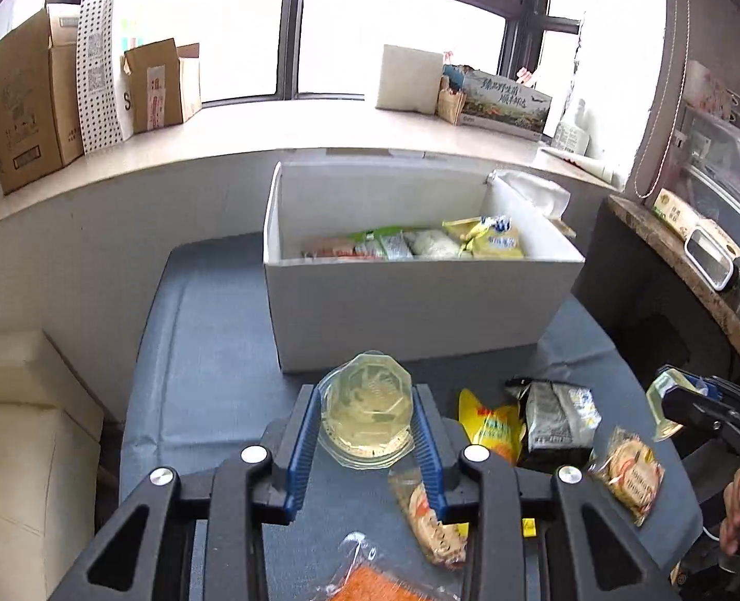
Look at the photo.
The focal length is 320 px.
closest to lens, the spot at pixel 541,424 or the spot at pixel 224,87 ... the spot at pixel 541,424
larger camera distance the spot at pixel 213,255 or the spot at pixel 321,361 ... the spot at pixel 213,255
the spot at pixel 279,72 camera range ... 70 cm
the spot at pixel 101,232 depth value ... 34 cm
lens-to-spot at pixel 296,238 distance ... 41 cm
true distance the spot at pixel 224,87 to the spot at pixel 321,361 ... 88 cm
